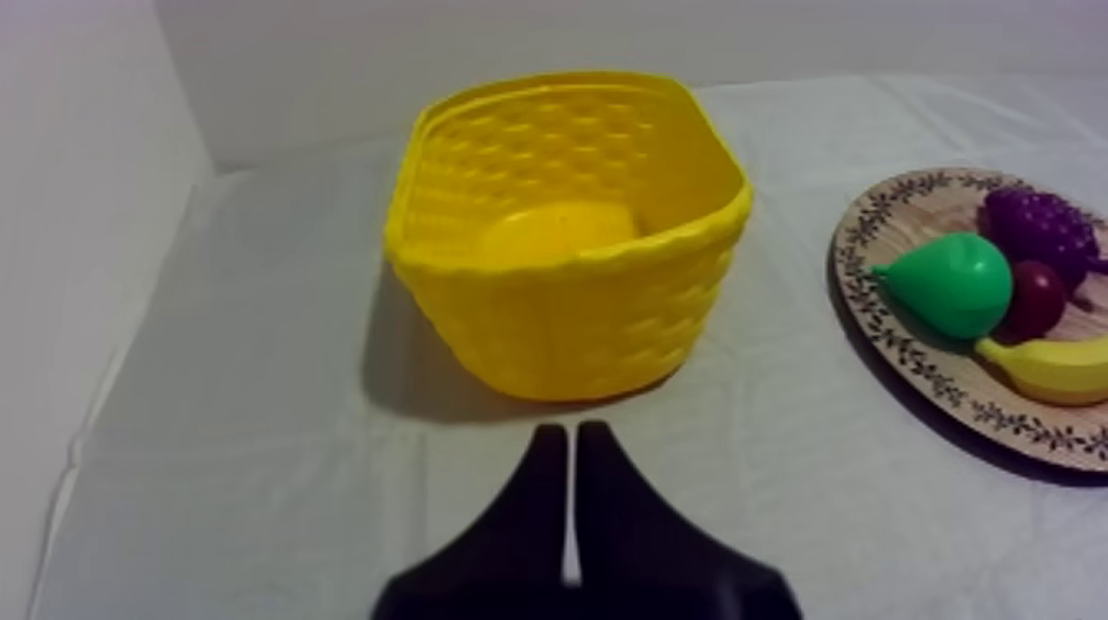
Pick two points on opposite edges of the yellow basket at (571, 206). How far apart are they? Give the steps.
Real span ~ 17.6 cm
Edges: (386, 236), (737, 236)
Apparent span = 737 - 386 = 351 px
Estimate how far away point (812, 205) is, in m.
0.490
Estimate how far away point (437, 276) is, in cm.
29.2
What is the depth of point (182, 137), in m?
0.594
